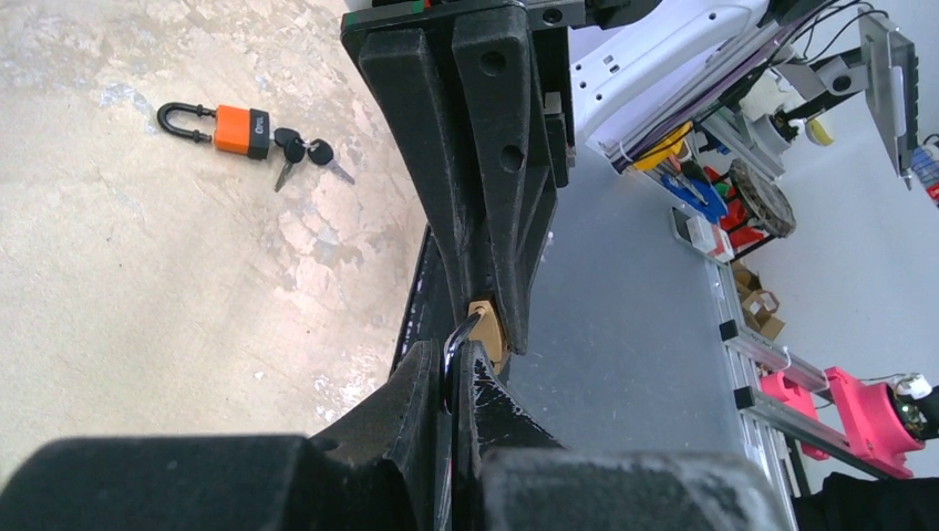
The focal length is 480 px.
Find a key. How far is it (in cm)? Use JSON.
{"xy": [321, 149], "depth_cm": 45.4}
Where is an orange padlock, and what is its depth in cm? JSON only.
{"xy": [243, 124], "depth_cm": 41.0}
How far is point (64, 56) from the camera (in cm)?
36.9
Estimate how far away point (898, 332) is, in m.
2.183
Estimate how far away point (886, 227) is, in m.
2.392
